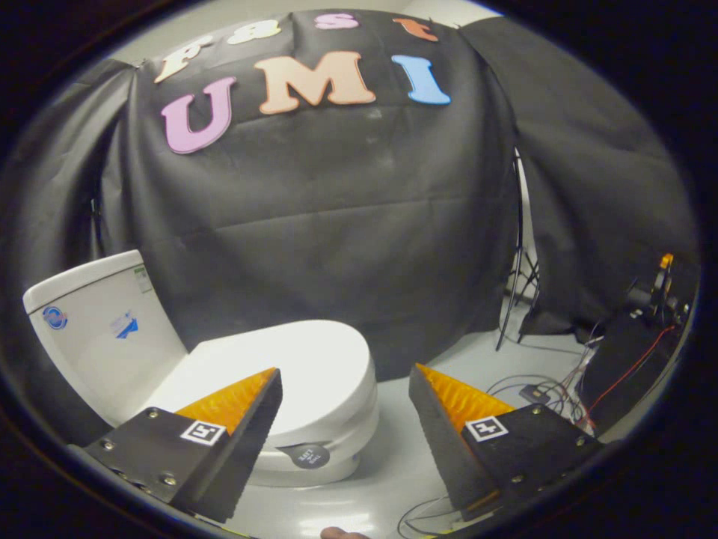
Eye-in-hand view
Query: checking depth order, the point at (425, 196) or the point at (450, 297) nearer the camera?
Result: The point at (425, 196), it seems.
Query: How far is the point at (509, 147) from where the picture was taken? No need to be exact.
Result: I'd estimate 66 centimeters.
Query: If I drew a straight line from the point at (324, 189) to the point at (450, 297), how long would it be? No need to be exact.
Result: Close to 57 centimeters.
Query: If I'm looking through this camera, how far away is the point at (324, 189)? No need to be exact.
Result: It's roughly 68 centimeters from the lens.
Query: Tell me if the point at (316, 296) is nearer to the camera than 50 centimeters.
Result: no
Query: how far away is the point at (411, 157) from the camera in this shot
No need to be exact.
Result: Around 67 centimeters.
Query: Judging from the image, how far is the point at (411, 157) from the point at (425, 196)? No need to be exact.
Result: About 15 centimeters apart.
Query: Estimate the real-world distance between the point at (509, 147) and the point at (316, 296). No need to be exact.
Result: Roughly 92 centimeters in a straight line.
